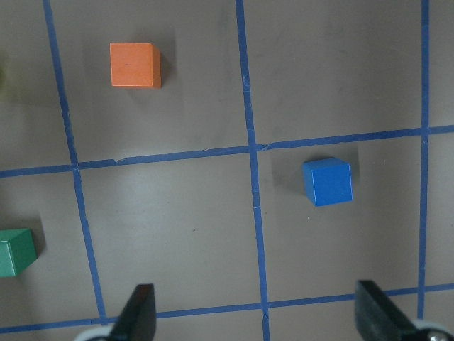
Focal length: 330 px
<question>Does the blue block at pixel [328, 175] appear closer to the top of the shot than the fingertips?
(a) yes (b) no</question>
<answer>a</answer>
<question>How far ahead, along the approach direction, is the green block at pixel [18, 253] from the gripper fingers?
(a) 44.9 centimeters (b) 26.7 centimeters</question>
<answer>b</answer>
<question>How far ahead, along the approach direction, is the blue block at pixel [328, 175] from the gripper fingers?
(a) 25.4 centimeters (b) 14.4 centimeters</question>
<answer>a</answer>
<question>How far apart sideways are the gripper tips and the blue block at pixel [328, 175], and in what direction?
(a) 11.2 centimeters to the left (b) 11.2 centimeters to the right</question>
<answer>b</answer>
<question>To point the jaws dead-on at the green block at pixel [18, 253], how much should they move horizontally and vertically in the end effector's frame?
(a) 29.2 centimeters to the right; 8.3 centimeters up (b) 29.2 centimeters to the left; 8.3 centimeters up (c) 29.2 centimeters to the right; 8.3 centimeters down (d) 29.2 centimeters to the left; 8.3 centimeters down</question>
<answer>d</answer>
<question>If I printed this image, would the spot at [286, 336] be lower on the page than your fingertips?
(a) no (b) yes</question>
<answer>b</answer>
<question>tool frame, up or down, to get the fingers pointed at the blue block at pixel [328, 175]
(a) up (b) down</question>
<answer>a</answer>
